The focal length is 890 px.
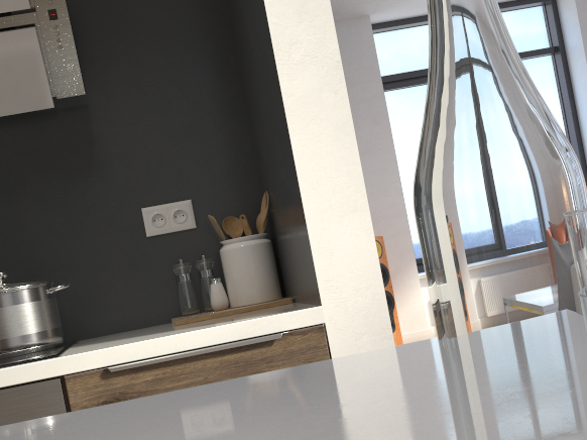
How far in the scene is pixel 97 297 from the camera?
254cm

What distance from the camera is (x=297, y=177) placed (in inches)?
80.7

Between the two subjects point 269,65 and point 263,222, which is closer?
point 269,65

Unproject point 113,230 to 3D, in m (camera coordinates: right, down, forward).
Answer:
(-0.52, 0.03, 2.56)

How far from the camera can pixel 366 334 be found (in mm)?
2045

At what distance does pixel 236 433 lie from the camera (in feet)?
2.15

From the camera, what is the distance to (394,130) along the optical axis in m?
8.78

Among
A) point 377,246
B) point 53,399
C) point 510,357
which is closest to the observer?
point 510,357

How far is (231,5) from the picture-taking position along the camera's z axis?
2.56 m

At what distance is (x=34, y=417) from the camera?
75.4 inches

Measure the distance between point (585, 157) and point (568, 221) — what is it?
9047mm

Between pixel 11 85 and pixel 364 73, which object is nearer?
pixel 11 85

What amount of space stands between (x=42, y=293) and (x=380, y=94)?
632 centimetres

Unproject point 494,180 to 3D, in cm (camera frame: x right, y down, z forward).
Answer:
(7, -1, 33)

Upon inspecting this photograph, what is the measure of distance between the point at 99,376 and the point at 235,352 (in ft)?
1.01

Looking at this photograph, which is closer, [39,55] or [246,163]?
[39,55]

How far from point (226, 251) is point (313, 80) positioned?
62cm

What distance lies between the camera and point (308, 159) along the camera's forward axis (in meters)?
2.05

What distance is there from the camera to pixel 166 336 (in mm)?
1973

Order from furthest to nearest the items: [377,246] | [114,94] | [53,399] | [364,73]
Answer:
[364,73], [377,246], [114,94], [53,399]

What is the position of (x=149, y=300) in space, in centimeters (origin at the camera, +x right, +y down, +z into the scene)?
(-42, 23, 256)

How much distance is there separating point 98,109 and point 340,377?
190 cm

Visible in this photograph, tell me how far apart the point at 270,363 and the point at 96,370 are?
390 mm
